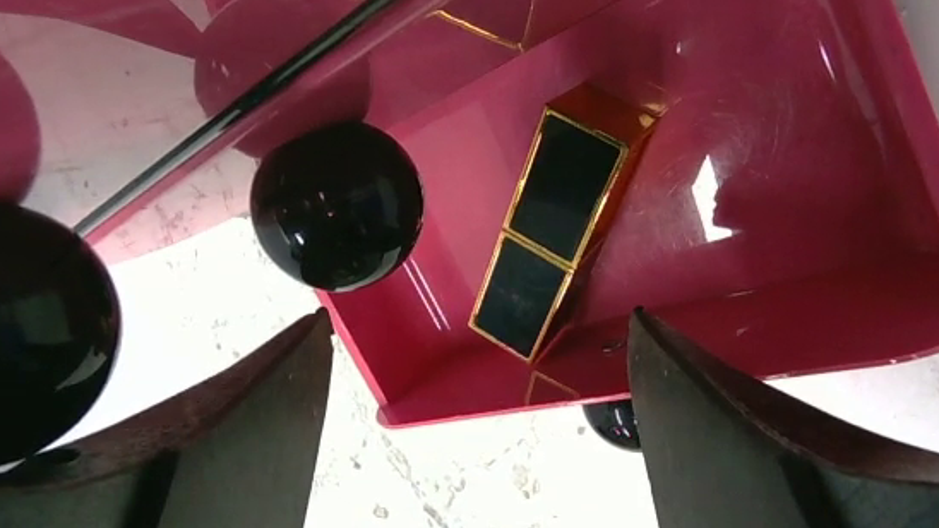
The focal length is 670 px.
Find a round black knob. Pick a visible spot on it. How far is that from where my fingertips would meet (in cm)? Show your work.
Where the fingertips would meet: at (480, 328), depth ≈ 14.9 cm
Round black knob: at (338, 198), depth ≈ 11.0 cm
Ahead = object depth − fingertip depth = 11.0 − 14.9 = -3.9 cm
Right of the fingertips ≈ -2.3 cm
Down from the fingertips ≈ -2.7 cm
Total distance = √(ahead² + right² + down²) = √((-3.9)² + (-2.3)² + (-2.7)²) = 5.3 cm
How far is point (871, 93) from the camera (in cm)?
14.8
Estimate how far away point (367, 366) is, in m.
0.217
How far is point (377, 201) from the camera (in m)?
0.113
